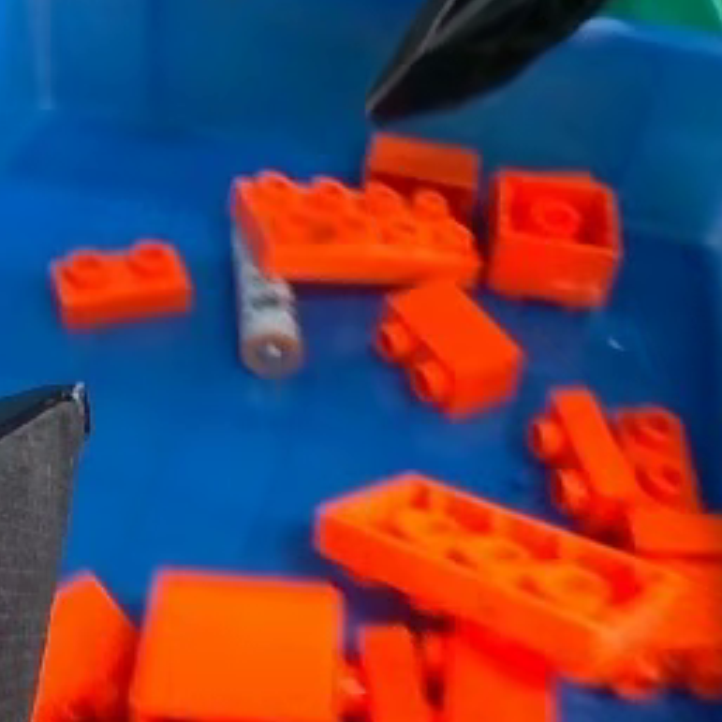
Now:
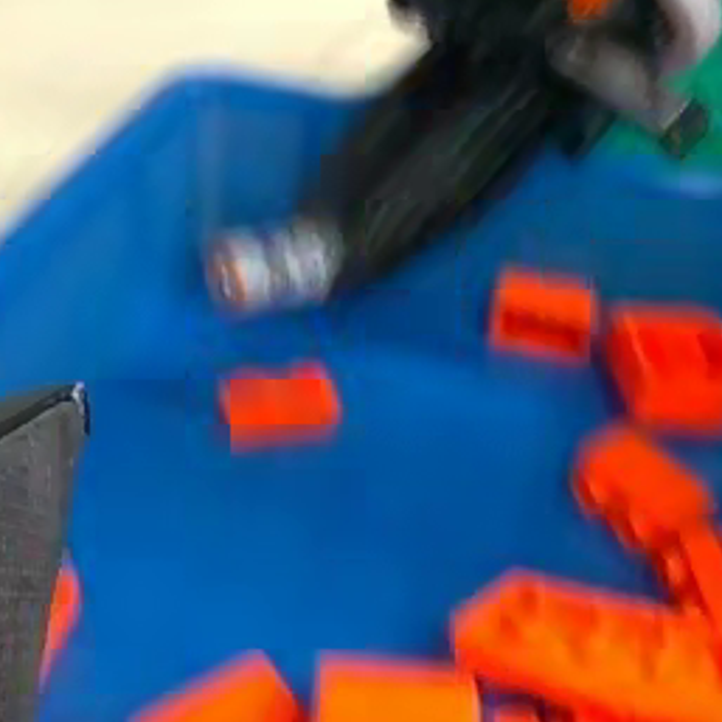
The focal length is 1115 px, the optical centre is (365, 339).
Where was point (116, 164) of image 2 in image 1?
out of view
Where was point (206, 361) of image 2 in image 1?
[32, 231]
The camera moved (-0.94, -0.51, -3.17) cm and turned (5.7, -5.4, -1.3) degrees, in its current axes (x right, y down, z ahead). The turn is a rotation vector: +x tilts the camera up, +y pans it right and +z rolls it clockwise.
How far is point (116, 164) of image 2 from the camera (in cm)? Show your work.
Match in image 1: out of view, so can't triangulate
Depth ≈ 29.7 cm
